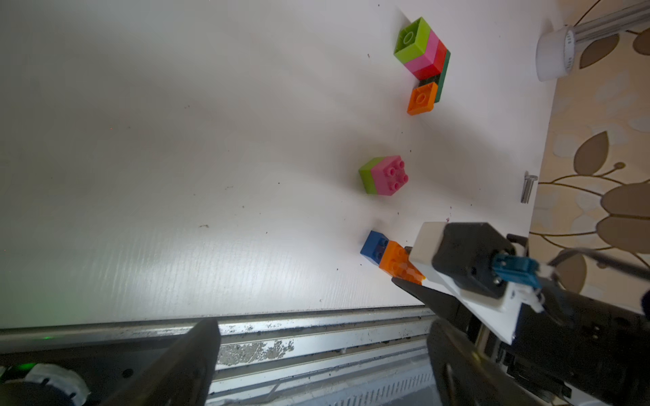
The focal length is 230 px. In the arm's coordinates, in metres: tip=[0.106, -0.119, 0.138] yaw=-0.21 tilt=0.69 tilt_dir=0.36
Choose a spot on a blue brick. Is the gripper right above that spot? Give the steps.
Blue brick: at (375, 244)
Going straight down, the gripper lands at: (239, 248)
Error right in the image: about 0.152 m
Error up in the image: about -0.018 m
Image right, in the arm's axes = (cos(yaw), sin(yaw)) = (cos(-0.21), sin(-0.21)) = (0.978, -0.208)
Image up, in the arm's axes = (-sin(yaw), cos(yaw)) = (0.208, 0.978)
Move = error right * image right + error up * image up = 0.152 * (0.978, -0.208) + (-0.018) * (0.208, 0.978) = (0.145, -0.049) m
Goal = tip + move = (0.106, -0.119) + (0.145, -0.049) = (0.251, -0.168) m
Length of the move = sqrt(0.145^2 + (-0.049)^2) = 0.153 m
Lined up (within 0.02 m)? 0.153 >= 0.02, so no
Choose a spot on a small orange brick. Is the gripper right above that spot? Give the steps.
Small orange brick: at (423, 95)
Going straight down, the gripper lands at: (239, 248)
Error right in the image: about 0.228 m
Error up in the image: about 0.154 m
Image right, in the arm's axes = (cos(yaw), sin(yaw)) = (cos(-0.21), sin(-0.21)) = (0.978, -0.208)
Image up, in the arm's axes = (-sin(yaw), cos(yaw)) = (0.208, 0.978)
Move = error right * image right + error up * image up = 0.228 * (0.978, -0.208) + 0.154 * (0.208, 0.978) = (0.255, 0.103) m
Goal = tip + move = (0.106, -0.119) + (0.255, 0.103) = (0.361, -0.016) m
Length of the move = sqrt(0.255^2 + 0.103^2) = 0.275 m
Lined up (within 0.02 m)? 0.275 >= 0.02, so no
